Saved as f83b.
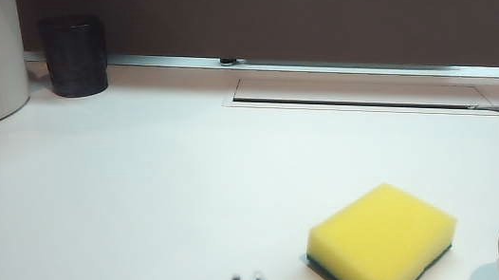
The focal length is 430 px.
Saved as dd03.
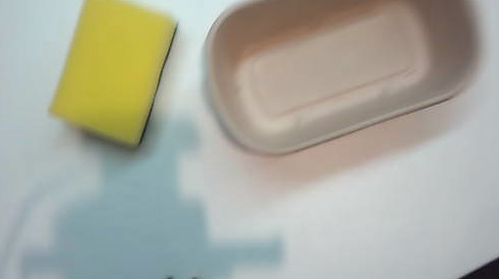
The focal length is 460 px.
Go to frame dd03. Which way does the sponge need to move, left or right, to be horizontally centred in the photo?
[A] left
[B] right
[B] right
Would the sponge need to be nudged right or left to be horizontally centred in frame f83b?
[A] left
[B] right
[A] left
